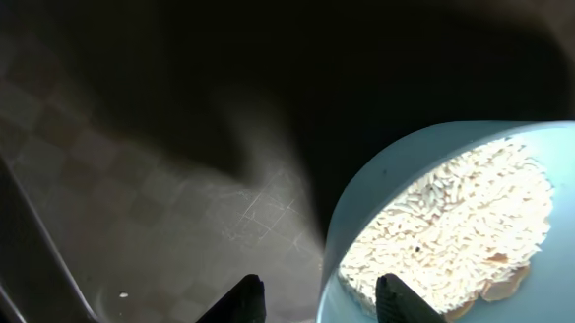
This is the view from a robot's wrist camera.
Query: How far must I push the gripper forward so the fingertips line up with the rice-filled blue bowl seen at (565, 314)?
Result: 2.0cm
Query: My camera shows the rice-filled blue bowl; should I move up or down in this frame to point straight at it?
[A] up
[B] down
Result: B
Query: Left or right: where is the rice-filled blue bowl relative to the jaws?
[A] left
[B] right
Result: B
